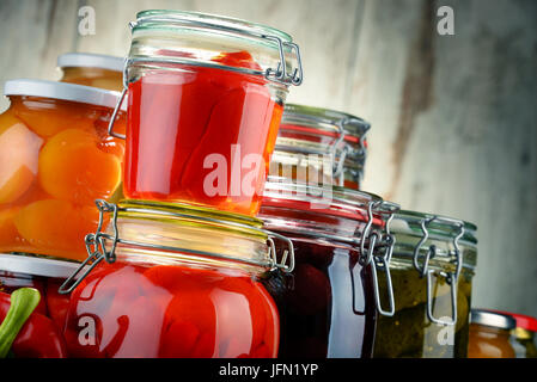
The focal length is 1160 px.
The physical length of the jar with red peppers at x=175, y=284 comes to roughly 13.3 cm.
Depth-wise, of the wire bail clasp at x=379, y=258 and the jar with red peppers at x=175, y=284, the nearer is the jar with red peppers.
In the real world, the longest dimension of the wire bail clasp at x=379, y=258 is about 8.0 cm.
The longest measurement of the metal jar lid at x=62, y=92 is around 8.4 cm.
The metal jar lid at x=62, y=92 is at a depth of 78.6 cm.
